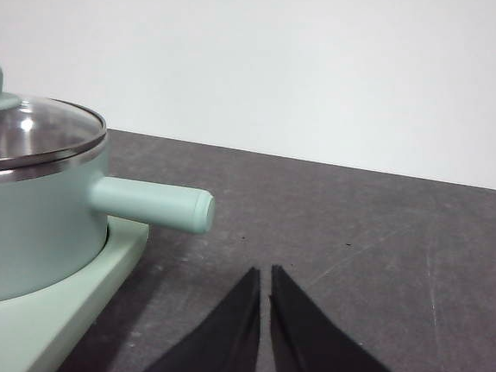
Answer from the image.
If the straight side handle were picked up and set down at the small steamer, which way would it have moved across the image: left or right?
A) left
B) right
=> A
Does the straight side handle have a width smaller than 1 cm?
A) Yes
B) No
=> B
